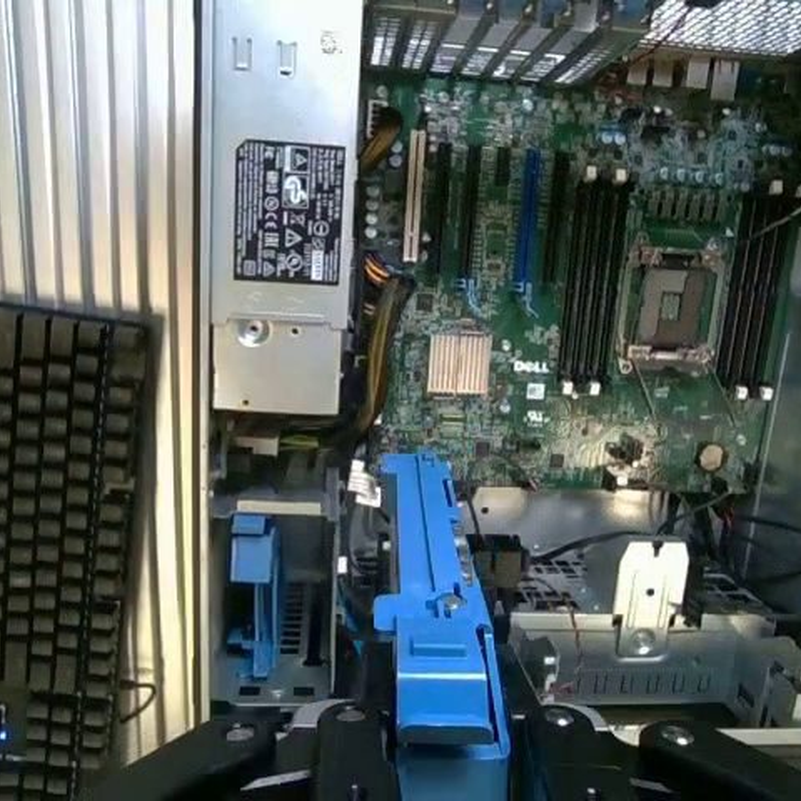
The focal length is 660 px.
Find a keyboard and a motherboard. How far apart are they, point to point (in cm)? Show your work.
Keyboard: at (47, 536), depth ≈ 48.1 cm
Motherboard: at (588, 269), depth ≈ 48.0 cm
Gap across the image ≈ 44.3 cm
Depth gap = 48.1 - 48.0 = 0.1 cm
Distance = √(gap across the image² + depth gap²) = √(44.3² + 0.1²) = 44.3 cm
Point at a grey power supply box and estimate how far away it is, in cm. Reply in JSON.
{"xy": [281, 201], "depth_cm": 31.0}
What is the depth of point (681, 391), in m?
0.507
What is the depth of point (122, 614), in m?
0.511
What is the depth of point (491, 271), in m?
0.474
